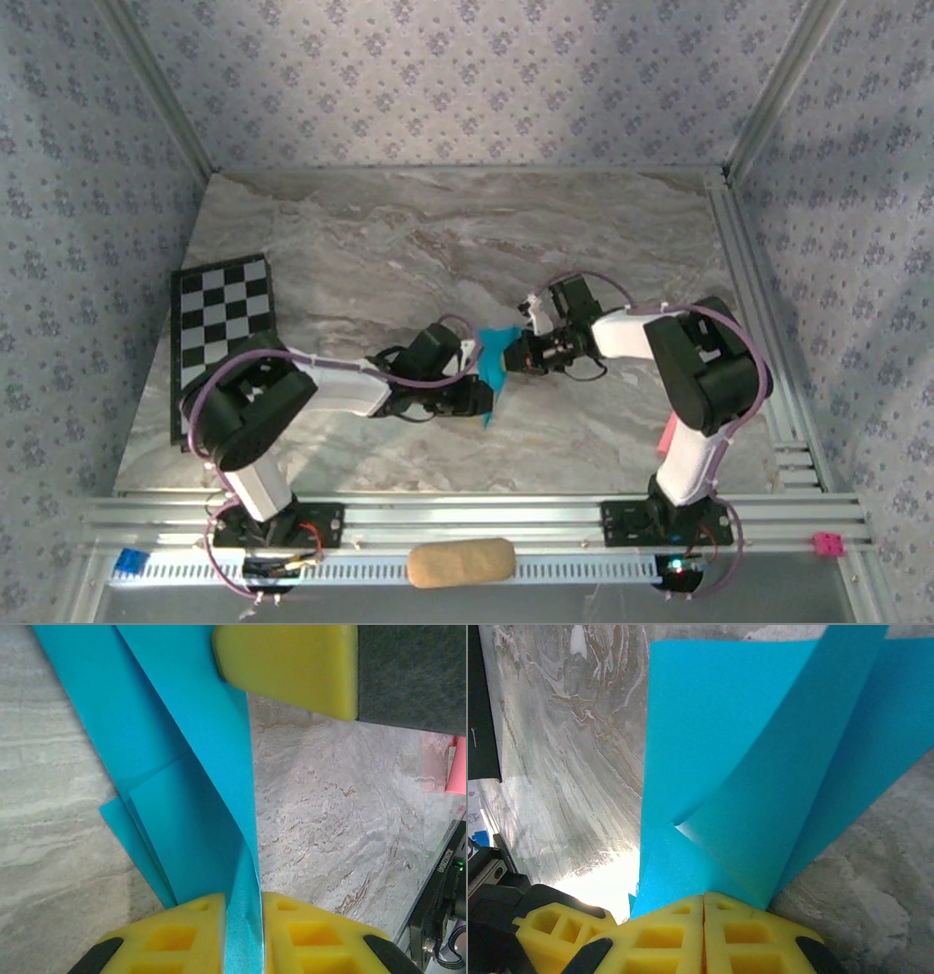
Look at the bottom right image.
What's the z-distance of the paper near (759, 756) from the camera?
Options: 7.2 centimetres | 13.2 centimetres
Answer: 7.2 centimetres
